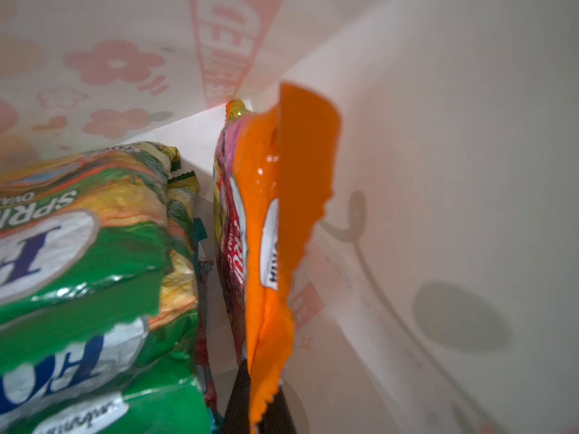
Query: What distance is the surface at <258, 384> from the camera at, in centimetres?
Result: The depth is 7.0 cm.
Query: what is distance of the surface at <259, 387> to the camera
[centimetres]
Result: Approximately 7.0 cm.
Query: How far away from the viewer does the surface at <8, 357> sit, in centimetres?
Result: That's 5.8 cm.
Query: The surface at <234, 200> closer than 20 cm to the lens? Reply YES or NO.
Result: YES
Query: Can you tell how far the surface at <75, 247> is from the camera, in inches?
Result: 2.8 in.
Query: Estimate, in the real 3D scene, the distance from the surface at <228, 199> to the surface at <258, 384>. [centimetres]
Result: About 5.9 cm.
